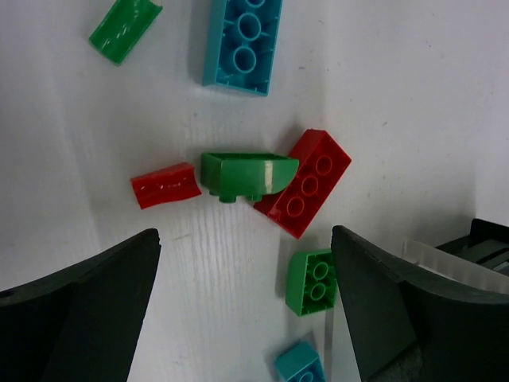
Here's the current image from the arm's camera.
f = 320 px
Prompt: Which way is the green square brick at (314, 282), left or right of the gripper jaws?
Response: right

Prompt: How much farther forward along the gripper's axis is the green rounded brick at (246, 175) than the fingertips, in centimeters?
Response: 3.2

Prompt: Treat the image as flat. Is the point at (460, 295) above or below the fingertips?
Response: Below.

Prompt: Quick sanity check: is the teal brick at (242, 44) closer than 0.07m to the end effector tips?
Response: No.

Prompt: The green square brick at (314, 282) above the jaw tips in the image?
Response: No.

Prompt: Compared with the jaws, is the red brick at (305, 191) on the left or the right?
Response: right

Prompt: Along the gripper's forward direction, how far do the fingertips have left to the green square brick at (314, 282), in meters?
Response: 0.012

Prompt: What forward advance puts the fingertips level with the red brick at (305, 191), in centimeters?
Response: 4.9

